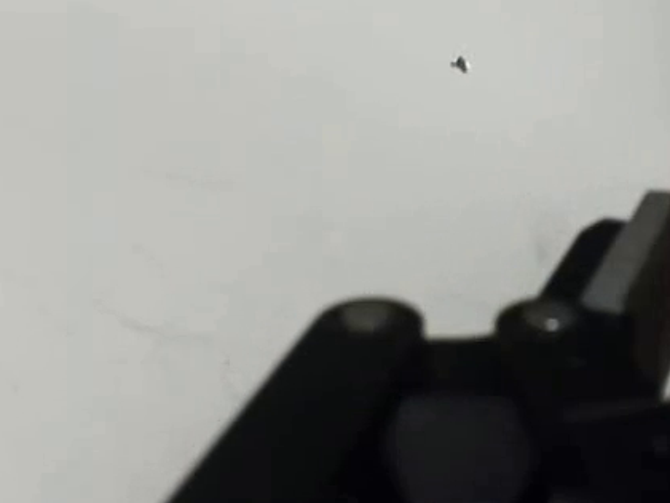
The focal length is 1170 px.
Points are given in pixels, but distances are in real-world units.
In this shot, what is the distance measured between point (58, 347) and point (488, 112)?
0.136 meters

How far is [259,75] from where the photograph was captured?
0.348 metres

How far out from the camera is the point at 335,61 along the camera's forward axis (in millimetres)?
346

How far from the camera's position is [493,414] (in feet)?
0.391

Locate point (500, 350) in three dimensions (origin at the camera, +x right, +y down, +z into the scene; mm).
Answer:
(17, 10, 119)

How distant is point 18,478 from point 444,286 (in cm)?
12.4

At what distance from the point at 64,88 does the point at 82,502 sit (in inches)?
4.56

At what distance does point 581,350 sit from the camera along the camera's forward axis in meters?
0.115

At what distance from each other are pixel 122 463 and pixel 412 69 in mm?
134

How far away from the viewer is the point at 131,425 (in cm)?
33.6

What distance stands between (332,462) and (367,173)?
23.9cm

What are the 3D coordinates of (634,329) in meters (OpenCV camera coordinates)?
(0.032, 0.009, 0.125)

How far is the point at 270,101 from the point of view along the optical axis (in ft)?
1.135

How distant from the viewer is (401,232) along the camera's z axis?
0.334m

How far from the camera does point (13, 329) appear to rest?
1.131ft

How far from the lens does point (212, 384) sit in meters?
0.335

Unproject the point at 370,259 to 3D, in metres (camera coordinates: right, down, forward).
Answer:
(0.011, 0.002, 0.334)
